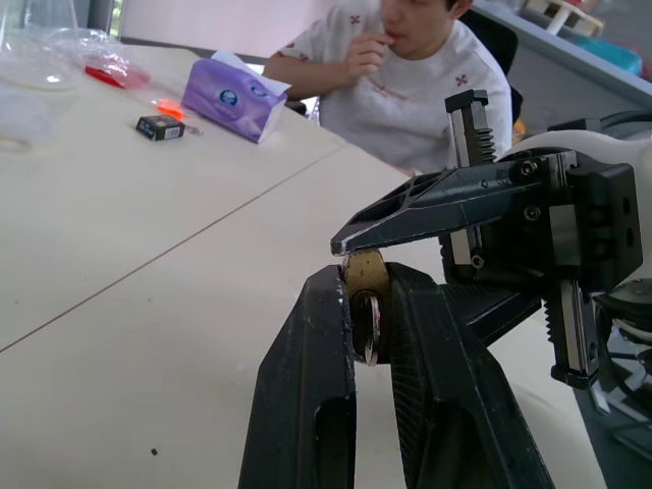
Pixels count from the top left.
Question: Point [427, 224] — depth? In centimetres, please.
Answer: Roughly 9.9cm.

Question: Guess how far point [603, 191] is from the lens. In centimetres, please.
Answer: Roughly 11.4cm.

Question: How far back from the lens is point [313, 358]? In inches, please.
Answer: Roughly 2.5in.

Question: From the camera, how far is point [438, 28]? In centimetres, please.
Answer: Roughly 79.5cm.

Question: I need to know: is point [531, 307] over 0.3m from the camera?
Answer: No.

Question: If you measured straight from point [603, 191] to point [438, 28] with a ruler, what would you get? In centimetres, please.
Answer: Roughly 81.4cm.

